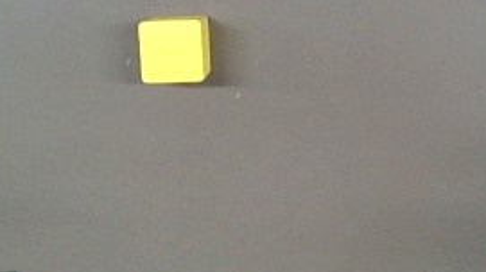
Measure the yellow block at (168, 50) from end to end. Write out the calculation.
Real size: about 5.8 cm
Opposite edges: (138, 52), (211, 49)
Size in the image = sqrt((211 - 138)^2 + (52 - 49)^2) = 73 px
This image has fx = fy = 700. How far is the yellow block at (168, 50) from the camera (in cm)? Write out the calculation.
Distance = focal length * real size / size in the image = 700 * 5.8 / 73 = 55.6 cm
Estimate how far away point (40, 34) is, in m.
0.598
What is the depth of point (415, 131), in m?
0.599
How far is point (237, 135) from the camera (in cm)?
60.3
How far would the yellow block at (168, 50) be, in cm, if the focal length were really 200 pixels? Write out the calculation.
Distance = focal length * real size / size in the image = 200 * 5.8 / 73 = 15.9 cm
